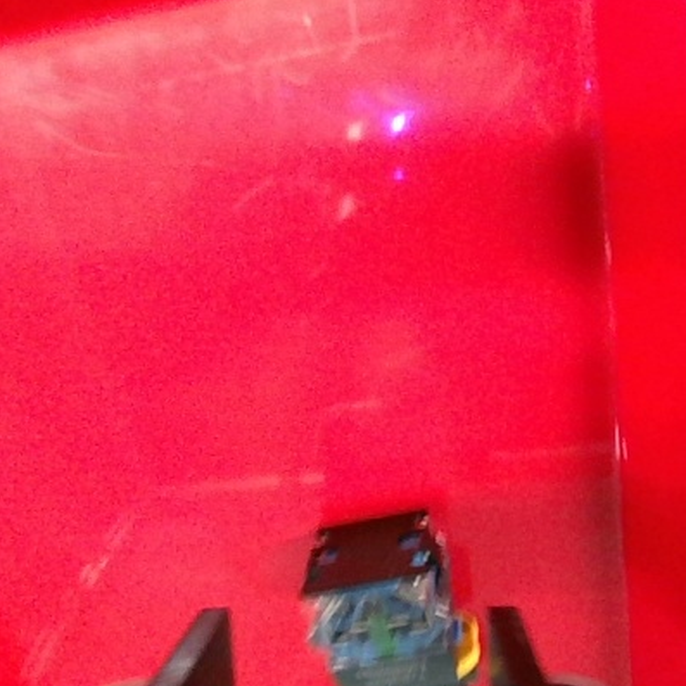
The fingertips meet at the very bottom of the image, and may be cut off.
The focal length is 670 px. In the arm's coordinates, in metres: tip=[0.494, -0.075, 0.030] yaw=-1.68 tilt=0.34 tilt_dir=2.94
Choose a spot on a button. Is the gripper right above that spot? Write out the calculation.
Button: pixel (389, 641)
Going straight down, the gripper lands at: (363, 645)
Gap right in the image: about 0.007 m
Gap up in the image: about 0.001 m
Image right, in the arm's axes = (cos(yaw), sin(yaw)) = (cos(-1.68), sin(-1.68)) = (-0.109, -0.994)
Image up, in the arm's axes = (-sin(yaw), cos(yaw)) = (0.994, -0.109)
Move = gap right * image right + gap up * image up = 0.007 * (-0.109, -0.994) + 0.001 * (0.994, -0.109) = (0.000, -0.007) m
New position = tip + move = (0.494, -0.075) + (0.000, -0.007) = (0.494, -0.082) m
Length of the move = sqrt(0.000^2 + (-0.007)^2) = 0.007 m
Lined up (within 0.02 m)? 0.007 < 0.02, so yes
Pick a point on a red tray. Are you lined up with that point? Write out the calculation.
Red tray: pixel (674, 339)
Going straight down, the gripper lands at: (363, 645)
Gap right in the image: about 0.070 m
Gap up in the image: about 0.079 m
Image right, in the arm's axes = (cos(yaw), sin(yaw)) = (cos(-1.68), sin(-1.68)) = (-0.109, -0.994)
Image up, in the arm's axes = (-sin(yaw), cos(yaw)) = (0.994, -0.109)
Move = gap right * image right + gap up * image up = 0.070 * (-0.109, -0.994) + 0.079 * (0.994, -0.109) = (0.071, -0.078) m
New position = tip + move = (0.494, -0.075) + (0.071, -0.078) = (0.565, -0.153) m
Length of the move = sqrt(0.071^2 + (-0.078)^2) = 0.105 m
Lined up (within 0.02 m)? 0.105 >= 0.02, so no
